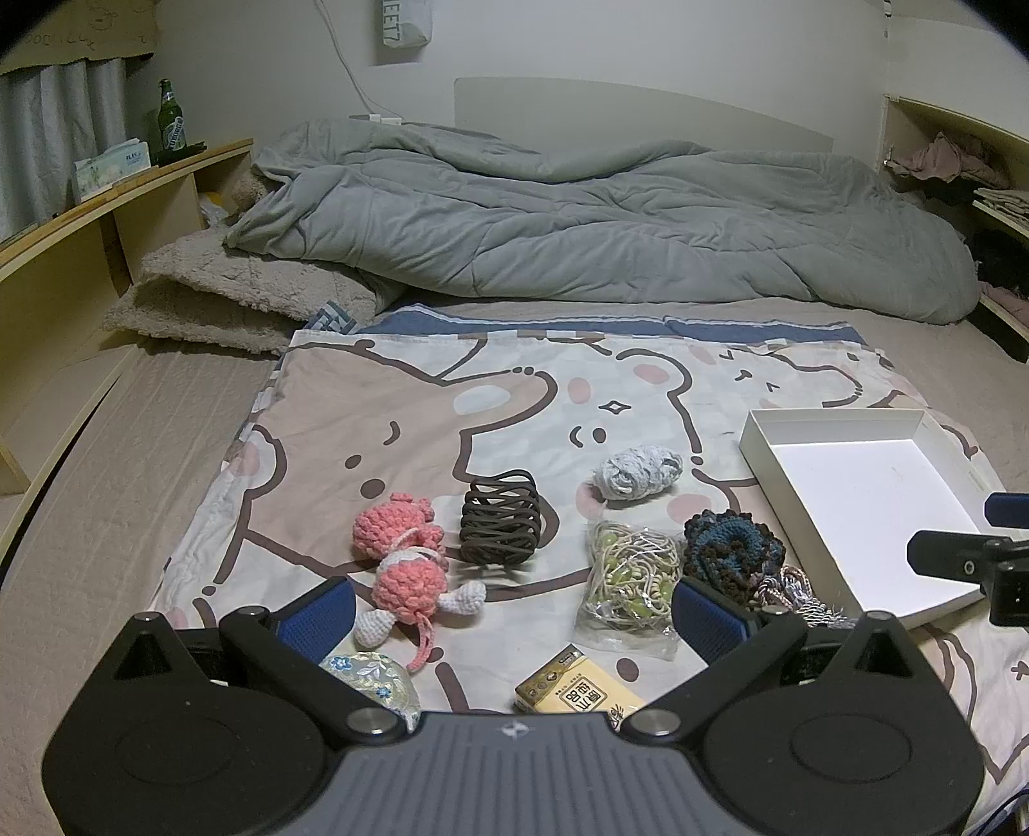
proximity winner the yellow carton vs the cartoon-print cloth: the yellow carton
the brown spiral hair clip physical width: 6 cm
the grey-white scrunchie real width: 5 cm
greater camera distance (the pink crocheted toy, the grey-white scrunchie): the grey-white scrunchie
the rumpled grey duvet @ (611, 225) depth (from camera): 80 cm
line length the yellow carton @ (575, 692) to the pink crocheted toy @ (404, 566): 15 cm
